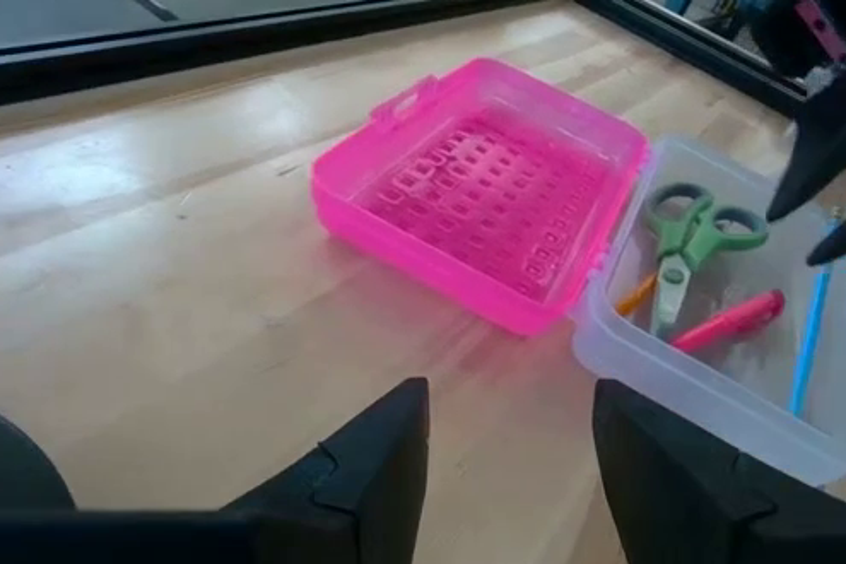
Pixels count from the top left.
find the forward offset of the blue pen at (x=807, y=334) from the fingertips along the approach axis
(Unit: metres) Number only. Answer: 0.191
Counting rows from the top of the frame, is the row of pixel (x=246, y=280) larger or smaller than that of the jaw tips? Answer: smaller
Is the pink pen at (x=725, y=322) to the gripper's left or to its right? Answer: right
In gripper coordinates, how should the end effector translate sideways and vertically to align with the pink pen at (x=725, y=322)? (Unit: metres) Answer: right: 0.122, then down: 0.047
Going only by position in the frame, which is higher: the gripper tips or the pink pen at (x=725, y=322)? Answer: the pink pen at (x=725, y=322)
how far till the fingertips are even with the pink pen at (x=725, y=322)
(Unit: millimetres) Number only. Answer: 171
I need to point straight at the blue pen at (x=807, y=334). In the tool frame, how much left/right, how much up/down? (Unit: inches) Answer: right: 7.1, then down: 2.4
